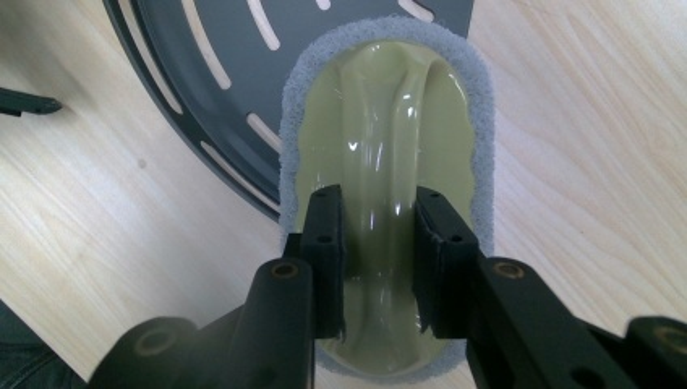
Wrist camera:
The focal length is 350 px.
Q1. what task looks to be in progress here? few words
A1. probably scrubbing or wiping

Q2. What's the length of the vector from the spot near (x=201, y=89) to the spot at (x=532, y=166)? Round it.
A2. Close to 22 centimetres.

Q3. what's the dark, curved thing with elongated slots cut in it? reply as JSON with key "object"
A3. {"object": "slotted round tray"}

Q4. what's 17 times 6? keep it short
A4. 102

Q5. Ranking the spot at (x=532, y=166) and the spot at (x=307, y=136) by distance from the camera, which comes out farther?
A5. It would be the spot at (x=532, y=166).

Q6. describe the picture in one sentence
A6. A black two-fingered gripper is at the ridged handle of an olive-green scrubber with a blue-grey sponge base, over a pale wood-grain surface and a dark slotted round tray.

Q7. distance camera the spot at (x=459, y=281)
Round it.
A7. 8 centimetres or so.

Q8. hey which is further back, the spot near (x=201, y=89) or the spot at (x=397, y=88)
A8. The spot near (x=201, y=89) is the farther one.

